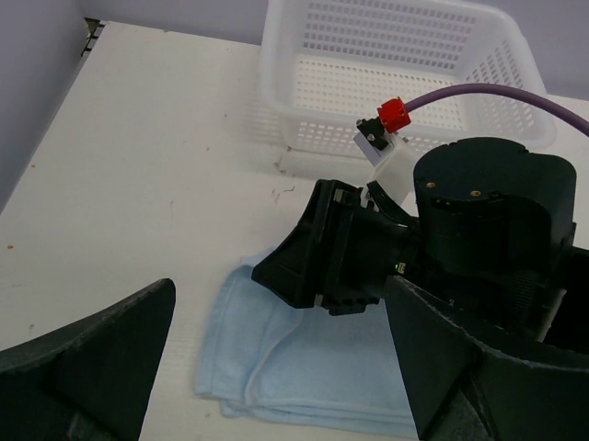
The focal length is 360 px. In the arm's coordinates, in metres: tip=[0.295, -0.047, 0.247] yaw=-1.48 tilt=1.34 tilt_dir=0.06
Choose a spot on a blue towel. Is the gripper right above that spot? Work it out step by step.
Blue towel: at (279, 363)
Going straight down, the gripper lands at: (264, 359)
Offset right in the image ≈ 0.015 m
Offset up in the image ≈ -0.003 m
Image right, in the arm's axes = (cos(yaw), sin(yaw)) = (cos(-1.48), sin(-1.48)) = (0.091, -0.996)
Image up, in the arm's axes = (-sin(yaw), cos(yaw)) = (0.996, 0.091)
Move = offset right × image right + offset up × image up = 0.015 × (0.091, -0.996) + (-0.003) × (0.996, 0.091) = (-0.002, -0.015) m
New position = tip + move = (0.295, -0.047) + (-0.002, -0.015) = (0.293, -0.062) m
Distance to move = √((-0.002)² + (-0.015)²) = 0.015 m
Lined up (within 0.02 m)? 0.015 < 0.02, so yes
